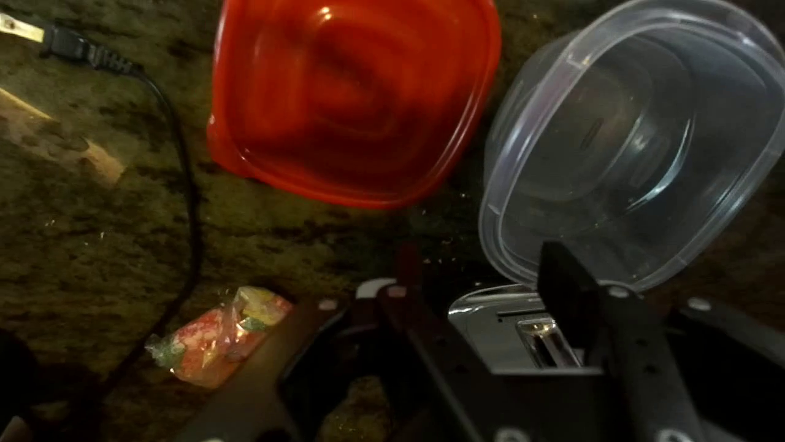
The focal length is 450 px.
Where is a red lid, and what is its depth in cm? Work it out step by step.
Position in the image: (355, 105)
Opposite edges: (212, 104), (484, 104)
Span in pixels = 484 − 212 = 272 px
Actual span ≈ 15.9 cm
Depth = focal length × actual span / span in pixels = 450 × 15.9 / 272 = 26.3 cm
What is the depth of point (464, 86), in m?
0.274
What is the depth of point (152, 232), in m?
0.302
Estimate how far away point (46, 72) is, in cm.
23.9
